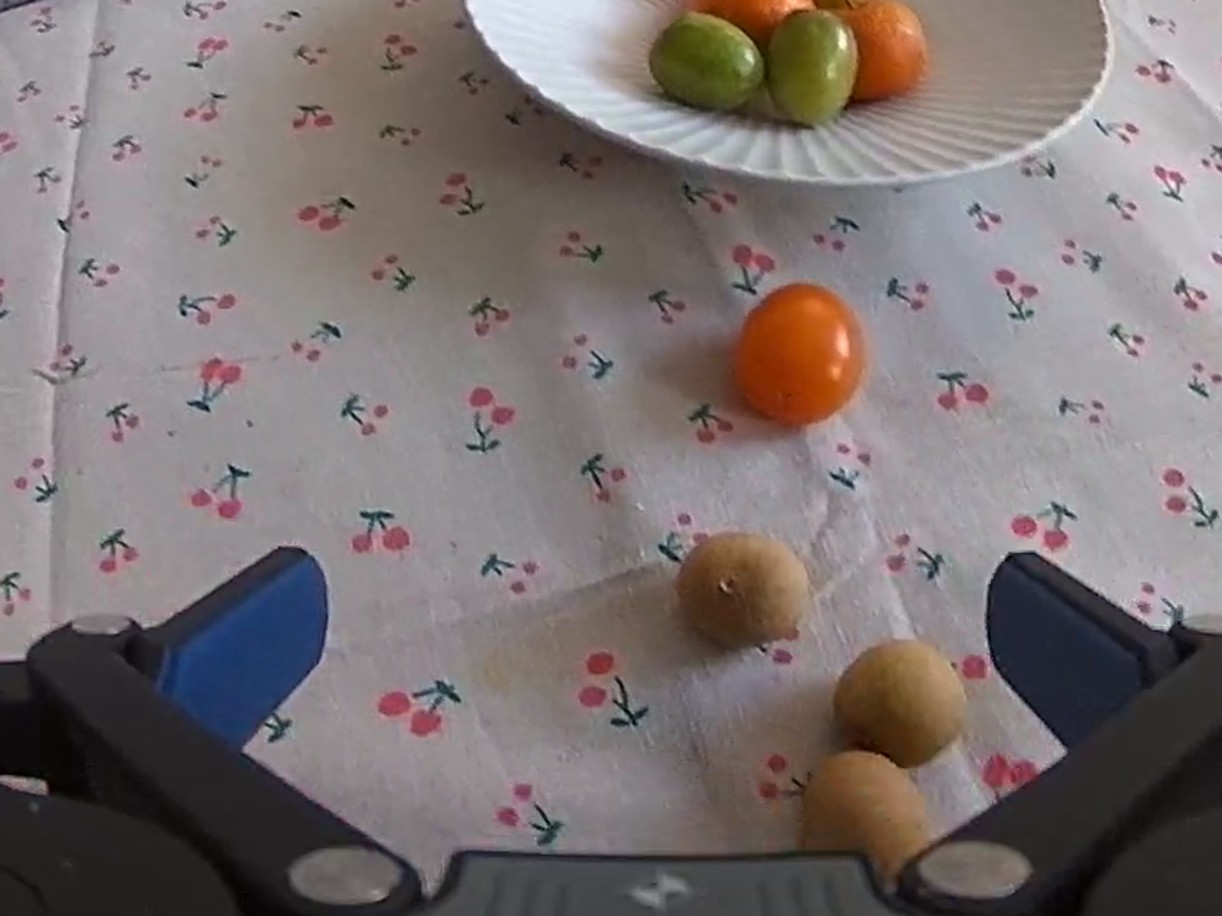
Side to side, the width of the orange tomato located at (803, 338) is about 3.2 cm.
Measured from the camera, the farther of the brown fruit located at (899, 701) and the orange tomato located at (803, 338) is the orange tomato.
